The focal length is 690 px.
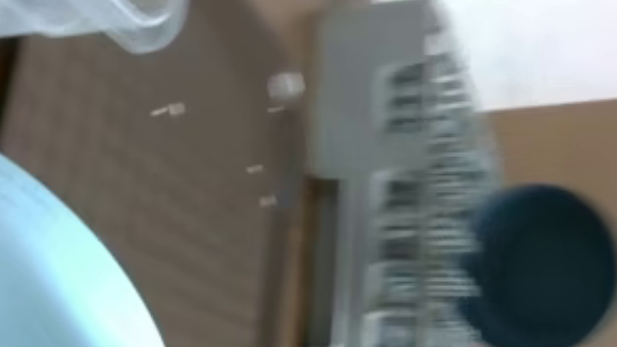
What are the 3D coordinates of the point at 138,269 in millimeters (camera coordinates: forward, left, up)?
(360, 91, -52)

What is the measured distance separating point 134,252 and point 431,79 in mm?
341

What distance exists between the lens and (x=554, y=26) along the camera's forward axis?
92.6cm

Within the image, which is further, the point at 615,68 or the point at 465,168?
the point at 615,68

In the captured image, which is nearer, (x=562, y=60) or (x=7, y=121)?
(x=7, y=121)

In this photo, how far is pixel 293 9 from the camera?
1.982ft

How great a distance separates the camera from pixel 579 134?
1141 millimetres

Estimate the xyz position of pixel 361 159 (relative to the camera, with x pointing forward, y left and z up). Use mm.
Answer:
(606, -41, 11)

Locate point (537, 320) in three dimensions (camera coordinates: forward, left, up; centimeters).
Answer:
(86.3, -26.0, -17.4)

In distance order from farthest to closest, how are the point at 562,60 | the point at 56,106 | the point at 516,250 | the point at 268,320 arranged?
1. the point at 562,60
2. the point at 516,250
3. the point at 268,320
4. the point at 56,106

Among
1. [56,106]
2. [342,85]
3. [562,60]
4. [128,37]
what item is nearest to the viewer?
[128,37]

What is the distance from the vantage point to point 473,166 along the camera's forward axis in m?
0.94

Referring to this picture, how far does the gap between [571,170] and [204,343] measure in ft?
2.76

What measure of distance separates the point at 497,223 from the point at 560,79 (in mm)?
293

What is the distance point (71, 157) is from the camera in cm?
31.0

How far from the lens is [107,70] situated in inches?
13.44

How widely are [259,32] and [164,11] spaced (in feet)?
1.06

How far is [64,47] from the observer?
30.9 centimetres

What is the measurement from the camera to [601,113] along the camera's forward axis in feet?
3.74

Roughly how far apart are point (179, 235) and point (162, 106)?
77mm

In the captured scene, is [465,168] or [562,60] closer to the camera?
[465,168]

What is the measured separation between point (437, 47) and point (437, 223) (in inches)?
6.55

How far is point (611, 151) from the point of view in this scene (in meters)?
1.12
